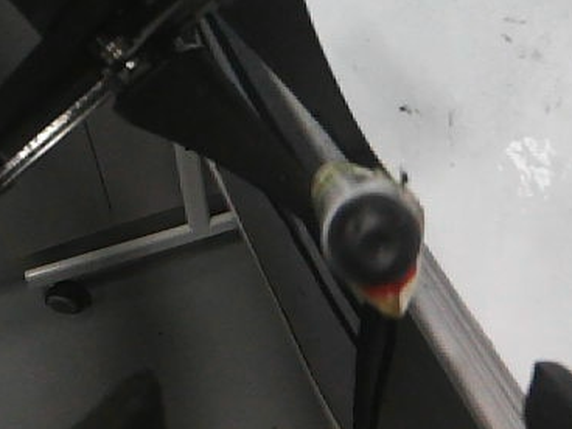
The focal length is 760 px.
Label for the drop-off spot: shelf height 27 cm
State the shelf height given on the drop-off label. The shelf height on the label is 27 cm.
Looking at this frame, how far are the fingertips from the marker end-on at 369,235? (in centimeters) Around 5.2 cm, I'd say.
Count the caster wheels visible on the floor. One wheel
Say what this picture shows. It shows a close, blurry cylindrical object with a dark round end by the metal edge of a white surface, with a wheeled stand leg on the grey floor beyond.
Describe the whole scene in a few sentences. A blurry cylindrical object with a dark round end and a touch of red is close to the camera, beside the metal edge of a scuffed white surface. Below and to the left are a grey floor and a light-coloured stand leg with a black wheel. Dark gripper parts and a metal rod show around the edges of the view.
